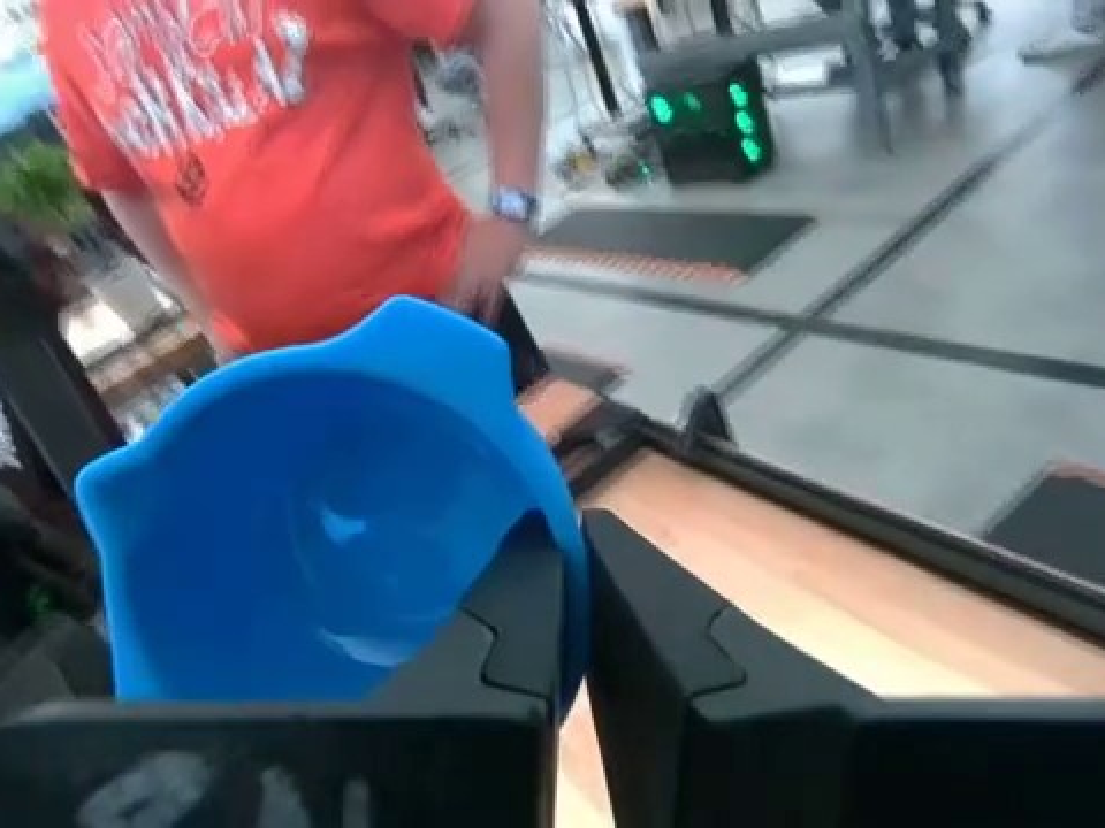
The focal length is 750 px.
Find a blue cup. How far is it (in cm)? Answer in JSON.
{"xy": [302, 516], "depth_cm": 12.8}
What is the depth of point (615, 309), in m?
2.52
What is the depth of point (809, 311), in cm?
207.7
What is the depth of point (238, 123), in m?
0.71
